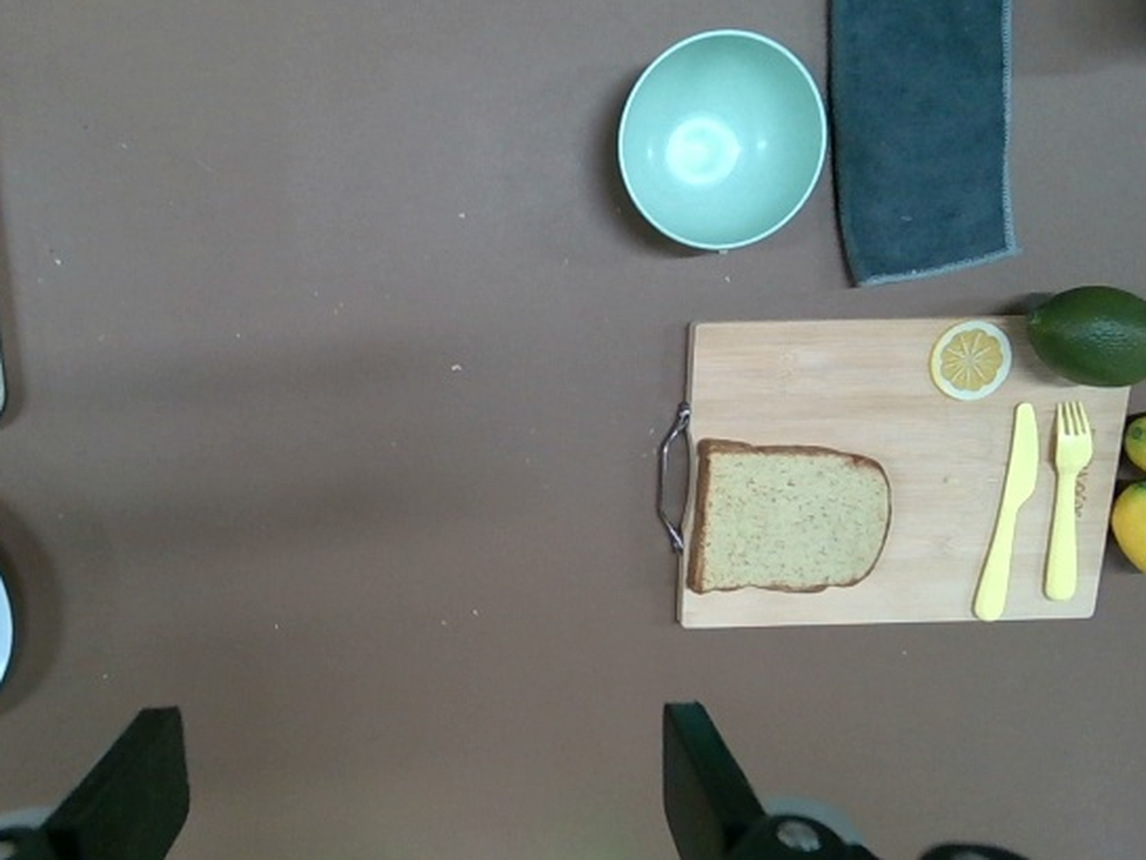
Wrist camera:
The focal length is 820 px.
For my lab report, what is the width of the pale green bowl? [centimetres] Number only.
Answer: 13.0
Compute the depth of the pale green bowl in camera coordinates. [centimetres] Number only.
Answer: 54.4
